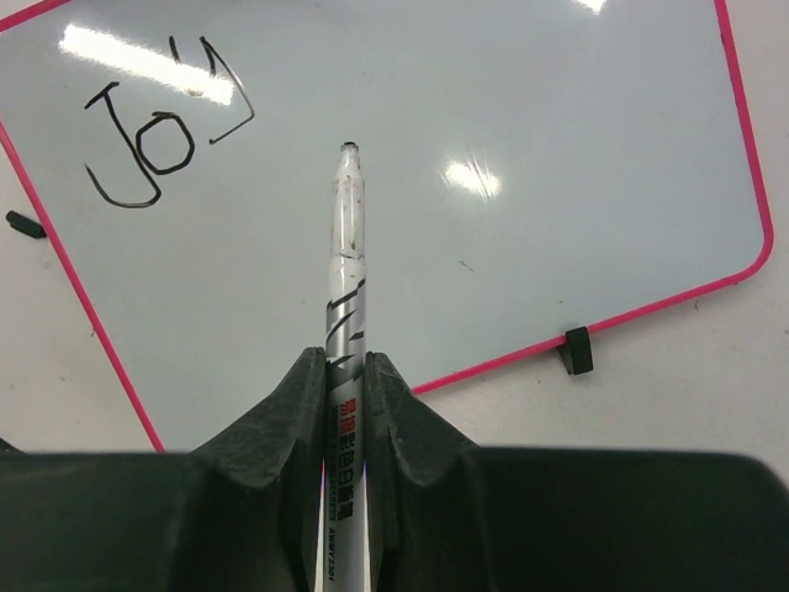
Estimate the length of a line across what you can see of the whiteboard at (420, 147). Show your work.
True size ≈ 42.1 cm
Endpoints: (53, 242), (735, 66)
Size in pixels = sqrt((735 - 53)^2 + (242 - 66)^2) = 704 px
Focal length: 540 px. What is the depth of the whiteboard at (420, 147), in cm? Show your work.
Depth = focal length * true size / size in pixels = 540 * 42.1 / 704 = 32.3 cm
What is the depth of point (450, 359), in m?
0.35
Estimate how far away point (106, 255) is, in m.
0.33
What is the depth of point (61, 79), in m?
0.31
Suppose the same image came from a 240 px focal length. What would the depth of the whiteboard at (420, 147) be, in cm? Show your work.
Depth = focal length * true size / size in pixels = 240 * 42.1 / 704 = 14.4 cm
